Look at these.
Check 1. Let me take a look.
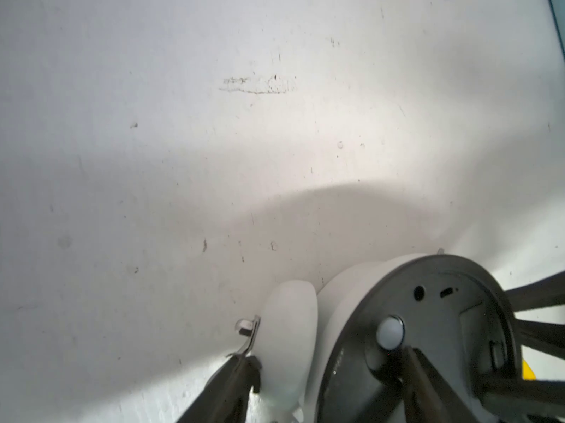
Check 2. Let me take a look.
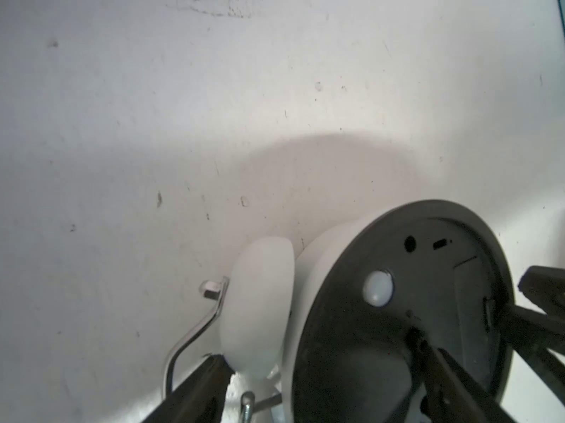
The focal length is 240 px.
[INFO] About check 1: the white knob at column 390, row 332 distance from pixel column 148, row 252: 0.115 m
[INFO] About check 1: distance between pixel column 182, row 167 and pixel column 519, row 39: 0.313 m
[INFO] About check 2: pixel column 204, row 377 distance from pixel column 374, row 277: 0.068 m
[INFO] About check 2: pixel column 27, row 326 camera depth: 0.092 m
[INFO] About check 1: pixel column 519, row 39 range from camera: 0.212 m
